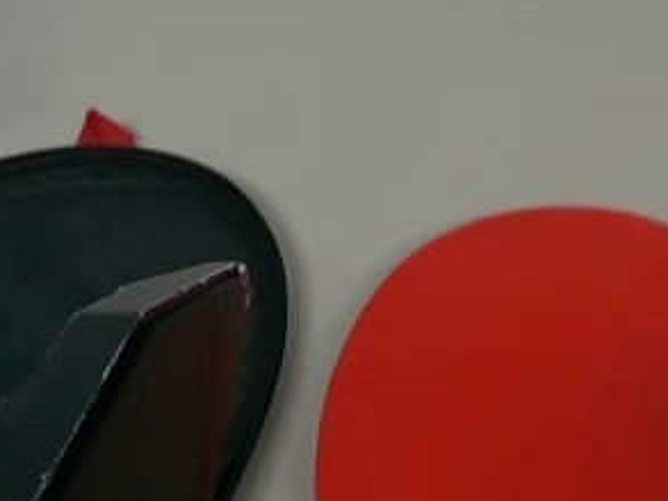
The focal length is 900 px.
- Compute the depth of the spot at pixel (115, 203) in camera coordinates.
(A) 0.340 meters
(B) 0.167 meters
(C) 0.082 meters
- A
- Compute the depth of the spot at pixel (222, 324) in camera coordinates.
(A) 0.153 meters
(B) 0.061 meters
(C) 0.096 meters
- C
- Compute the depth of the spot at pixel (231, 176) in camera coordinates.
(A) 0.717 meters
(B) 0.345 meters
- B
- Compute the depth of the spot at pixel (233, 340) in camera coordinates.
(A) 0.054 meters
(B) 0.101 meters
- B
